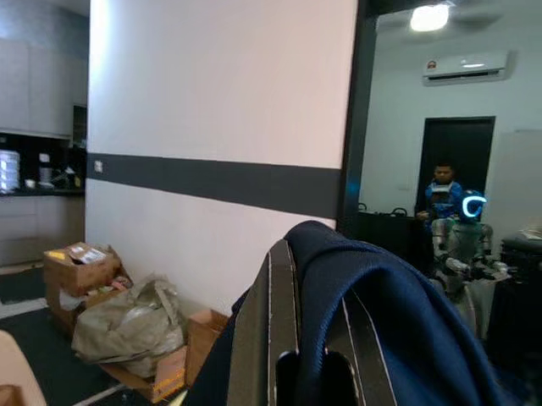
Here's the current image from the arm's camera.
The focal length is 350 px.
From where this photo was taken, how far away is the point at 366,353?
0.064m
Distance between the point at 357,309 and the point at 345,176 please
1.122m
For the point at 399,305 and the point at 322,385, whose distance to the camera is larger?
the point at 399,305
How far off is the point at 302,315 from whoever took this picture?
0.071m
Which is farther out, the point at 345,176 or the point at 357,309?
the point at 345,176
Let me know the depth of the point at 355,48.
1.132m
